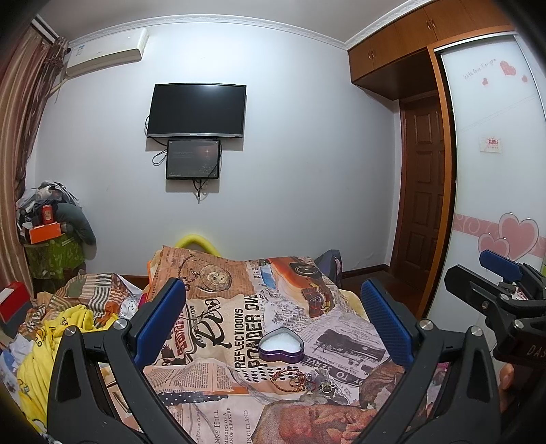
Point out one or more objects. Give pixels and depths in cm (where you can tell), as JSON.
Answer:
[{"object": "red box", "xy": [13, 300]}, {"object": "door", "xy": [423, 191], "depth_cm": 171.8}, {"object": "purple heart-shaped tin", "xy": [281, 345], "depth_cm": 41.3}, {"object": "newspaper-print bedspread", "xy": [218, 341], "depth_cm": 42.4}, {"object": "wardrobe", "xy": [494, 171]}]

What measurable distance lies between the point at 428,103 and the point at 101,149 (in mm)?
3052

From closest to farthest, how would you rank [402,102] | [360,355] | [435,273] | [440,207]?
[360,355], [435,273], [440,207], [402,102]

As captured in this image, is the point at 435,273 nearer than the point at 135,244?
Yes

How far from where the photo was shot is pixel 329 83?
1655 mm

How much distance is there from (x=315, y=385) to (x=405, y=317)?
36.4 centimetres

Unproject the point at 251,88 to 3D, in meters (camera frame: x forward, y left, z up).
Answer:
(1.471, 0.182, 1.082)

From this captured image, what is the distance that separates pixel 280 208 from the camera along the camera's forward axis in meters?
1.734

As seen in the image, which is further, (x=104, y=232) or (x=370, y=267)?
(x=370, y=267)

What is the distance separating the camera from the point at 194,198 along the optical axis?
1509 mm

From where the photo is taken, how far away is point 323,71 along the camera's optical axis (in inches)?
63.56

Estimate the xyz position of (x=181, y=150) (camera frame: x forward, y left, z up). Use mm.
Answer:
(1345, 660, 498)

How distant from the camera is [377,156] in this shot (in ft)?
6.438

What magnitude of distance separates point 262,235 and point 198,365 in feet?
4.688

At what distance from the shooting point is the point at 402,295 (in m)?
1.684

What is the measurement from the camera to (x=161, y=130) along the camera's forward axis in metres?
1.268

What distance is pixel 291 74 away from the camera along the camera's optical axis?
153.7 cm

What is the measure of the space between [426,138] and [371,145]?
622 millimetres
